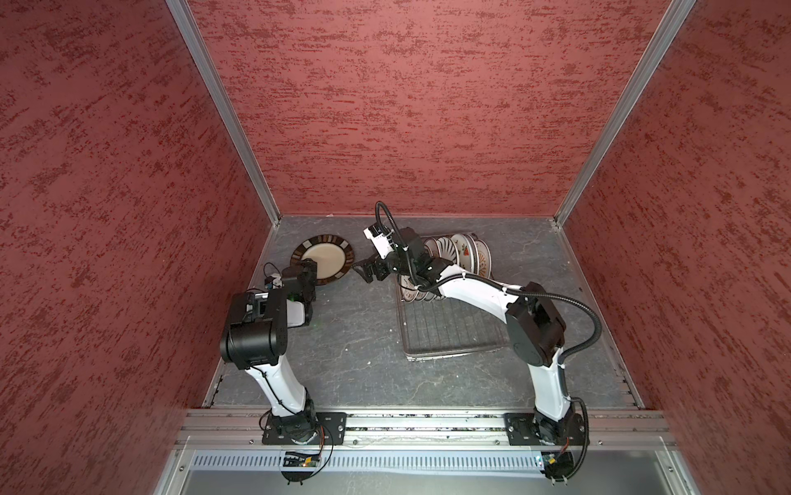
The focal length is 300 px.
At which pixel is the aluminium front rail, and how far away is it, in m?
(377, 439), 0.738 m
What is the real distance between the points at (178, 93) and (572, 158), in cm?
122.4
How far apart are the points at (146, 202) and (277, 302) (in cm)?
39.8
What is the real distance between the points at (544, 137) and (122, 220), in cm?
115.7
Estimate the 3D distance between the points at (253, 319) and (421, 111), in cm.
74.5
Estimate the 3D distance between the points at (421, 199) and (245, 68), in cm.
71.0
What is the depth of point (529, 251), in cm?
114.7
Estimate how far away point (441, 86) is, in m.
0.87
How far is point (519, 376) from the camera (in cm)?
84.3
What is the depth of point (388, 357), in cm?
87.7
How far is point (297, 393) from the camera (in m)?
0.64
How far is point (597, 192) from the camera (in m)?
1.06
